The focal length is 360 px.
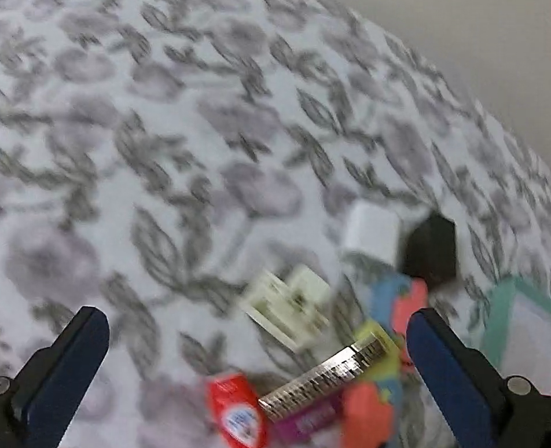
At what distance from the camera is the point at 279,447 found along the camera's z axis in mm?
191

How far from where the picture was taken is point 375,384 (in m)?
0.191

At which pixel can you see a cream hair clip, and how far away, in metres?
(289,304), 0.190 metres

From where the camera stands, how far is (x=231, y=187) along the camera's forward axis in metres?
0.257

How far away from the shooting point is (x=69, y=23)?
0.944 ft

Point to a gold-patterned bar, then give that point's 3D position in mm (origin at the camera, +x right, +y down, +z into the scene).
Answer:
(324, 376), at (28, 84, 183)

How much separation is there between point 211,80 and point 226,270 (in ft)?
0.570

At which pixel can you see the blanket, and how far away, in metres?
[84,159], 0.233 metres

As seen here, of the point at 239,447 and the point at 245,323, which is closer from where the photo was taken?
the point at 239,447

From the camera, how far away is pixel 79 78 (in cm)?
26.2

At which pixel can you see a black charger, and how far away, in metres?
(431,246), 0.237 metres

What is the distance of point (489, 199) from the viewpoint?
0.330 m

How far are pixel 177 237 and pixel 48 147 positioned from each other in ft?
0.417

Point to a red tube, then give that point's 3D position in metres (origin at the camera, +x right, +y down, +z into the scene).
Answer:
(237, 417), at (-0.020, 0.108, 0.177)

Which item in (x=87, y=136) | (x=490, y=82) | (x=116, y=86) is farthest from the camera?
(x=490, y=82)

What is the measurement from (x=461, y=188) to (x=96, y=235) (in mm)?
328

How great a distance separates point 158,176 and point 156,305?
93 millimetres

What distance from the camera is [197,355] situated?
20.3 centimetres

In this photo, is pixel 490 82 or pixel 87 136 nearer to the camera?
pixel 87 136

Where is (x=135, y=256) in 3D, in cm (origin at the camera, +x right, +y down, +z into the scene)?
(-9.0, 2.1, 21.7)

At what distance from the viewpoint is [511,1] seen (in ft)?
1.005

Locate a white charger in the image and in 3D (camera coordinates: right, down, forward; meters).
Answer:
[370, 231], at (0.067, 0.006, 0.243)

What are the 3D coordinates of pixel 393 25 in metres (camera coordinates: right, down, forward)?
(0.170, -0.275, 0.423)
